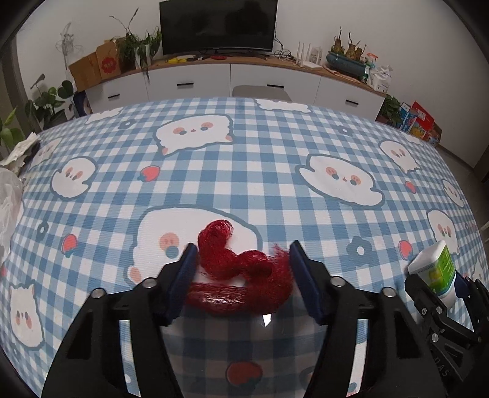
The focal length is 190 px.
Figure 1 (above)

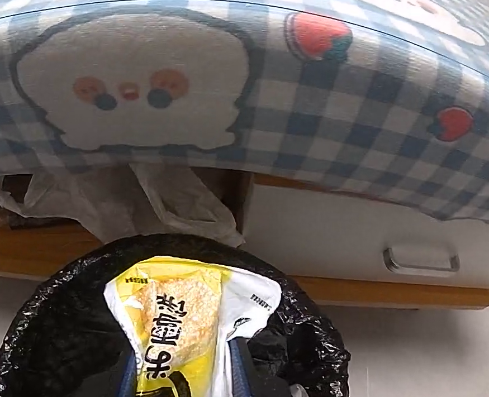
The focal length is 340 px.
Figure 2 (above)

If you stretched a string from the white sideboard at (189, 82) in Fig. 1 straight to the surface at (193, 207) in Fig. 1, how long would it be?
around 1.152 meters

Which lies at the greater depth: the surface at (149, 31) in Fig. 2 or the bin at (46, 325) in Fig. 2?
the bin at (46, 325) in Fig. 2

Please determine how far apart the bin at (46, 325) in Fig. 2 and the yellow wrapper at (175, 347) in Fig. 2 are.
around 0.205 meters

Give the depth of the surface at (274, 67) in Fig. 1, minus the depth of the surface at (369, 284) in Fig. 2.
0.518 meters

